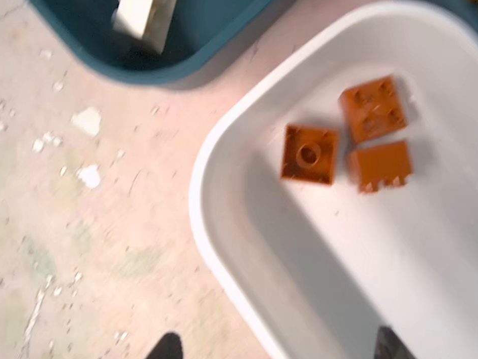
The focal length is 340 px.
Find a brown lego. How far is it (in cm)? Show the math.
Location: (309, 143)
Edge pixels: (307, 180), (313, 127)
Apparent size = sqrt((313 - 307)^2 + (180 - 127)^2) = 53 px
Physical size ≈ 3.1 cm
Depth = focal length * physical size / apparent size = 340 * 3.1 / 53 = 19.9 cm
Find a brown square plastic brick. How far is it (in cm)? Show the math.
Location: (380, 164)
Edge pixels: (350, 173), (410, 162)
Apparent size = sqrt((410 - 350)^2 + (173 - 162)^2) = 61 px
Physical size ≈ 3.4 cm
Depth = focal length * physical size / apparent size = 340 * 3.4 / 61 = 19.0 cm
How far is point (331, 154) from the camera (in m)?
0.205
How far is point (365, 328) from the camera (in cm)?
22.1
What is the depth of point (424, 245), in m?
0.222
